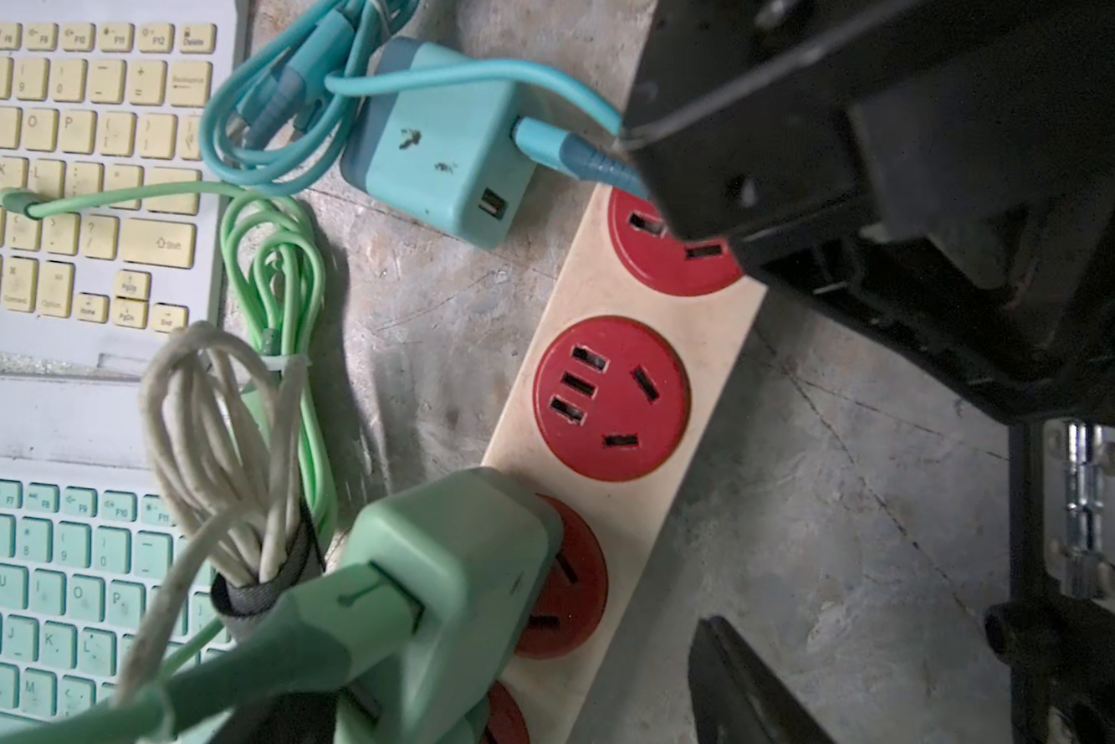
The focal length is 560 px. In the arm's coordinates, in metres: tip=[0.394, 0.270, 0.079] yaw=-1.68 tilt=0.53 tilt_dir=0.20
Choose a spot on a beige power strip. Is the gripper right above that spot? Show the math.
Beige power strip: pixel (706, 325)
Going straight down, the gripper lands at: (517, 612)
Offset right in the image ≈ 0.040 m
Offset up in the image ≈ 0.053 m
Image right, in the arm's axes = (cos(yaw), sin(yaw)) = (cos(-1.68), sin(-1.68)) = (-0.109, -0.994)
Image up, in the arm's axes = (-sin(yaw), cos(yaw)) = (0.994, -0.109)
Move = offset right · image right + offset up · image up = 0.040 · (-0.109, -0.994) + 0.053 · (0.994, -0.109) = (0.048, -0.046) m
New position = tip + move = (0.394, 0.270) + (0.048, -0.046) = (0.442, 0.224) m
Length of the move = √(0.048² + (-0.046)²) = 0.066 m
Lined up (within 0.02 m)? 0.066 ≥ 0.02, so no
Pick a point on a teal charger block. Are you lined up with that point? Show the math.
Teal charger block: pixel (432, 157)
Going straight down, the gripper lands at: (517, 612)
Offset right in the image ≈ -0.025 m
Offset up in the image ≈ 0.093 m
Image right, in the arm's axes = (cos(yaw), sin(yaw)) = (cos(-1.68), sin(-1.68)) = (-0.109, -0.994)
Image up, in the arm's axes = (-sin(yaw), cos(yaw)) = (0.994, -0.109)
Move = offset right · image right + offset up · image up = -0.025 · (-0.109, -0.994) + 0.093 · (0.994, -0.109) = (0.095, 0.015) m
New position = tip + move = (0.394, 0.270) + (0.095, 0.015) = (0.489, 0.285) m
Length of the move = √(0.095² + 0.015²) = 0.096 m
Lined up (within 0.02 m)? 0.096 ≥ 0.02, so no
